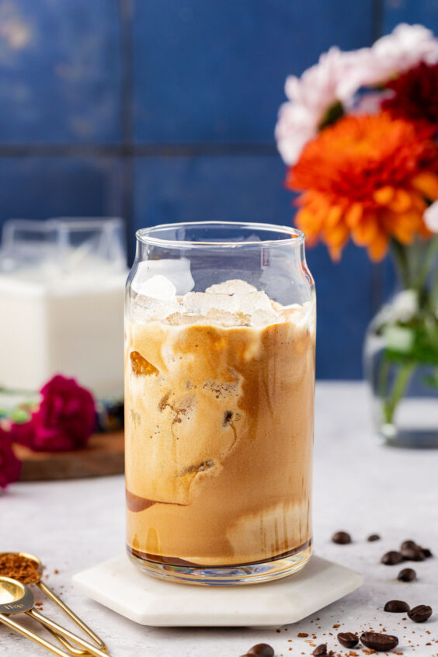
Work out how long the white hexagon coaster at pixel (x=217, y=599) is. Use inches. Answer in a sentence. I make the white hexagon coaster at pixel (x=217, y=599) about 4.3 in.
Bigger object, the iced coffee drink at pixel (x=218, y=430) or the light pink flower at pixel (x=311, y=102)? answer pls
Answer in a sentence. That's the iced coffee drink.
What's the span of the glass rim at pixel (x=255, y=226) along its longest direction? Use inches. Tell me briefly. Probably 2.6 in.
Hey, how wide's the iced coffee drink at pixel (x=218, y=430)? Use inches. Answer in a sentence. That'd be about 2.7 in.
